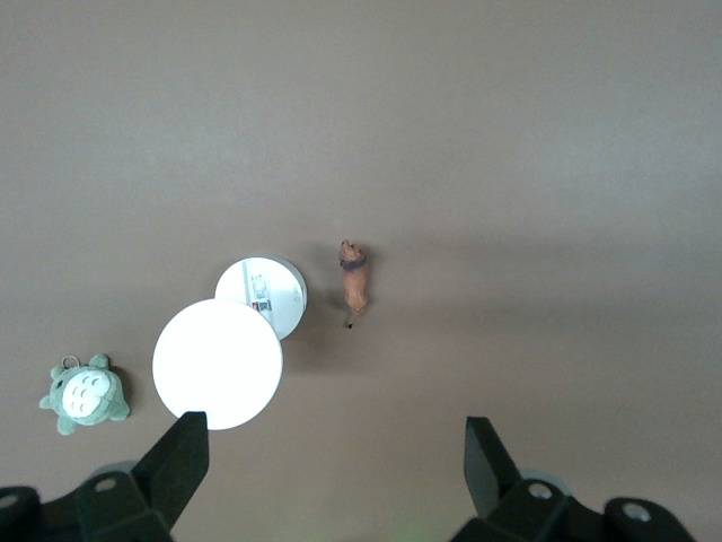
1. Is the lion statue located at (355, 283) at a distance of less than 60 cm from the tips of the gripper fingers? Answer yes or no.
yes
